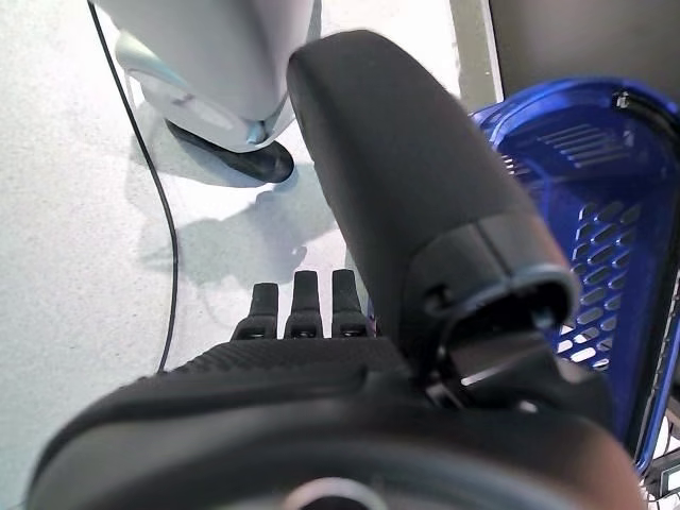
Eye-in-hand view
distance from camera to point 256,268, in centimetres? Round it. about 56 centimetres
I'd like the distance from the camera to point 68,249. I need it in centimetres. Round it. about 49 centimetres
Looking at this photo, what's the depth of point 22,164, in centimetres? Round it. about 46 centimetres
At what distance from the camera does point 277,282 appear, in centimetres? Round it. about 57 centimetres
